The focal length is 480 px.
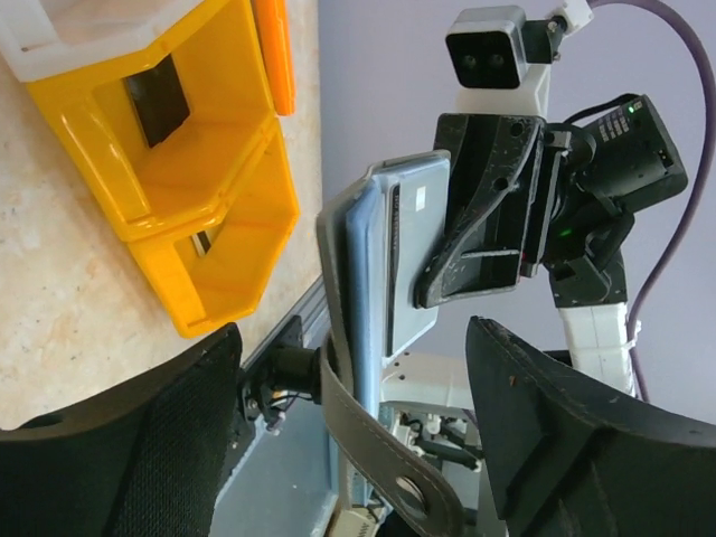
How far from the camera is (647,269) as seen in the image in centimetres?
79.5

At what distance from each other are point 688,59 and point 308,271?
642 millimetres

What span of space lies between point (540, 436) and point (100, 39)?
28.7cm

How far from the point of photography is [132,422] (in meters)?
0.072

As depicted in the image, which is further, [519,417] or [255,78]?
[255,78]

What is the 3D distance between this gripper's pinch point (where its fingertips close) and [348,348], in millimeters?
47

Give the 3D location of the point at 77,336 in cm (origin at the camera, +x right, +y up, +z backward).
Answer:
(-20.3, -4.9, -34.9)

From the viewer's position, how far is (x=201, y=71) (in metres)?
0.412

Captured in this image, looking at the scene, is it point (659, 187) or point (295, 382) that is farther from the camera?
point (295, 382)

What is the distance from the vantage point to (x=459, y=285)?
0.269 meters

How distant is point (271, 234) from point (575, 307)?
299 millimetres

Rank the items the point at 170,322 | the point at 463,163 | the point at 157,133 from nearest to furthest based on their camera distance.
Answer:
the point at 463,163
the point at 157,133
the point at 170,322

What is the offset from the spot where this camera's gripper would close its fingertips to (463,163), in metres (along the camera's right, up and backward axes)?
(0.062, 0.082, -0.138)

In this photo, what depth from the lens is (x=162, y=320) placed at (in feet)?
1.456

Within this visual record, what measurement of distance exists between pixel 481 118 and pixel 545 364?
0.705ft

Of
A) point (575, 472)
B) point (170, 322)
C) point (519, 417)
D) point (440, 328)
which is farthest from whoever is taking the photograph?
point (440, 328)

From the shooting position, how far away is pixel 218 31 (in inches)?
15.16

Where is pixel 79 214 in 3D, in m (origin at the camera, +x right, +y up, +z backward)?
(-0.196, 0.038, -0.338)

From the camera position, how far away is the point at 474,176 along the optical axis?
0.928ft

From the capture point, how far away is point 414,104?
0.793m

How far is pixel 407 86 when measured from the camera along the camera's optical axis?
2.576ft

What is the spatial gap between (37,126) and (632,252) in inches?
32.30

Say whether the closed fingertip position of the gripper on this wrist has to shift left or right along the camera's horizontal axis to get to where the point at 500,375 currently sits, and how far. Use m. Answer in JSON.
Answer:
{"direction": "right", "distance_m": 0.033}

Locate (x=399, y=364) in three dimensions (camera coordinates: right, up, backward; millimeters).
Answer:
(55, -124, -629)

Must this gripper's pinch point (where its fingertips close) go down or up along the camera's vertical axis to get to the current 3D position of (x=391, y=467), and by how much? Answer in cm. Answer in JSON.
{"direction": "down", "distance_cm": 3.6}

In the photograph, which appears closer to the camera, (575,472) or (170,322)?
(575,472)

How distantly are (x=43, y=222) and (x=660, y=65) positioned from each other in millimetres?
782
